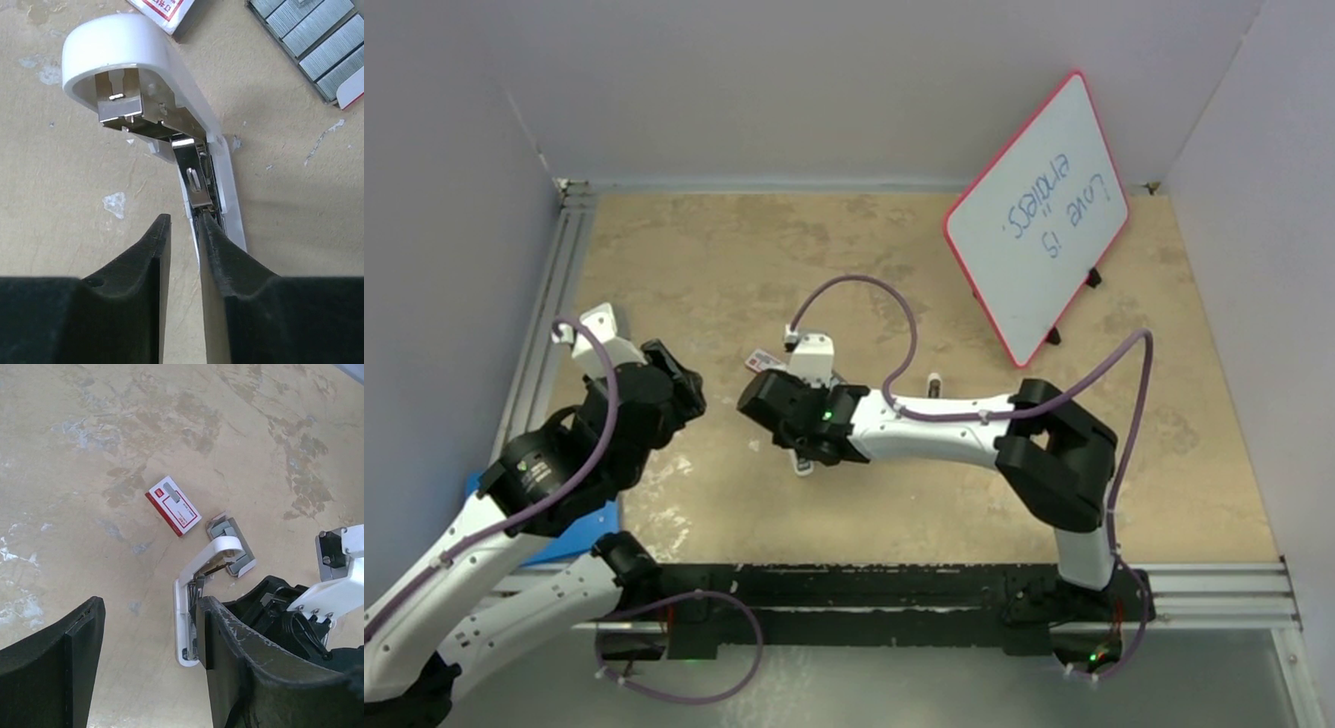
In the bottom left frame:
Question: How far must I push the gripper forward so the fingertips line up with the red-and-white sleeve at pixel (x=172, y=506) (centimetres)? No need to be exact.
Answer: It's 23 cm.

